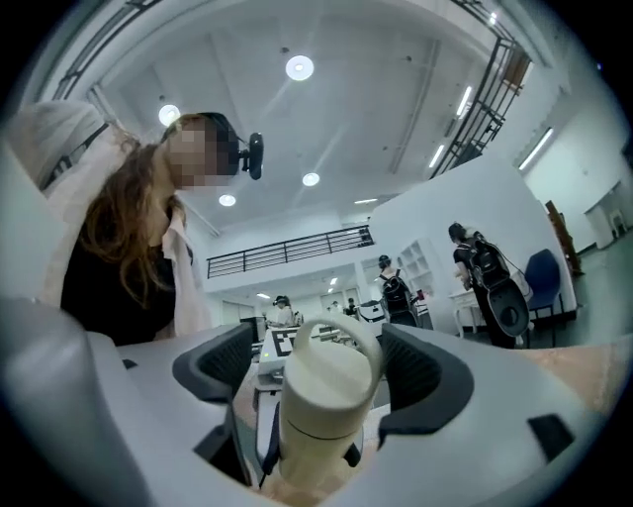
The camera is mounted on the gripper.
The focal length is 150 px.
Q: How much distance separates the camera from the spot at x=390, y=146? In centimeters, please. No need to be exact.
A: It's 467 centimeters away.
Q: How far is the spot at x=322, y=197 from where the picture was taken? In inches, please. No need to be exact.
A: 249 inches.
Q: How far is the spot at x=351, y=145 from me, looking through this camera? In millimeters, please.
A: Roughly 4504 millimeters from the viewpoint.
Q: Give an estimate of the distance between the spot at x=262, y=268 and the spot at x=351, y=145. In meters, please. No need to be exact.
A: Straight line: 5.22 meters.
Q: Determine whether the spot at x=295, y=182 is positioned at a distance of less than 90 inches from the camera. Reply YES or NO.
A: NO
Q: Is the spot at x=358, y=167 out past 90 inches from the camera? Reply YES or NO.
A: YES
